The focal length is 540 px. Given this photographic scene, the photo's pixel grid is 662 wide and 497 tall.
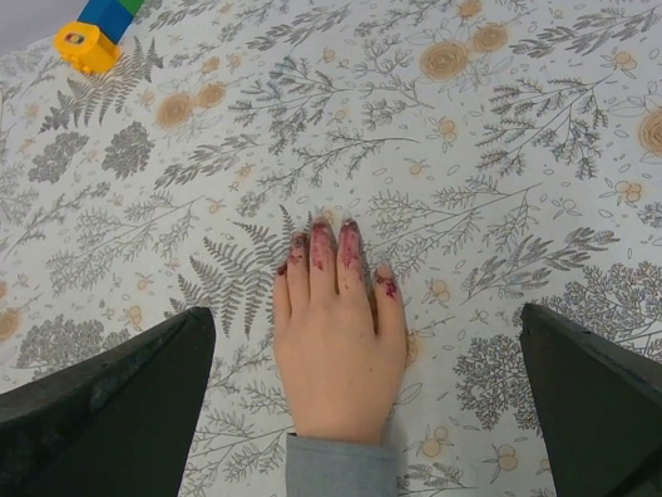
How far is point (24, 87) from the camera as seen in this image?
63.6cm

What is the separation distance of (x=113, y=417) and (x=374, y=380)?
253 mm

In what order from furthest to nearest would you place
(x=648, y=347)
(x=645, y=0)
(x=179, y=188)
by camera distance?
(x=179, y=188), (x=645, y=0), (x=648, y=347)

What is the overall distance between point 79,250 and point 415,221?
1.029 feet

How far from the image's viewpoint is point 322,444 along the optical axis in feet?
1.022

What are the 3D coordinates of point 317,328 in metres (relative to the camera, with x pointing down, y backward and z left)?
(0.051, -0.350, 0.008)

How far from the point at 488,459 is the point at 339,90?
317 millimetres

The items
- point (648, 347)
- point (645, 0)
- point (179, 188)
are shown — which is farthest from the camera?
point (179, 188)

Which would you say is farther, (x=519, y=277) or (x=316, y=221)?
(x=316, y=221)

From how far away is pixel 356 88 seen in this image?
466mm

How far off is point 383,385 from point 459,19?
313 millimetres

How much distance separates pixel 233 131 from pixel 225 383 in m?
0.225

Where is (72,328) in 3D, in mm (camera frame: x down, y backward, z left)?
(69, -481, 222)

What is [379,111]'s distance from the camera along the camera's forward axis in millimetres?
448

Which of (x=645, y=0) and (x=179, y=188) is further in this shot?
(x=179, y=188)

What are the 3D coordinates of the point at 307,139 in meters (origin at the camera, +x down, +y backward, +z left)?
(-0.092, -0.464, 0.019)

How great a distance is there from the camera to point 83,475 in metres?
0.085

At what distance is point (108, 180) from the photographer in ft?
1.746

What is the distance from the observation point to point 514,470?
318 mm

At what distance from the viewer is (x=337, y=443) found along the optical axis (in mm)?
308

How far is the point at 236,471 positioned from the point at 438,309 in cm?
18.0

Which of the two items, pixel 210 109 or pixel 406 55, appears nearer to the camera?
pixel 406 55

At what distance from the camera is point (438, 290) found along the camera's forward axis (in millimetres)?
376
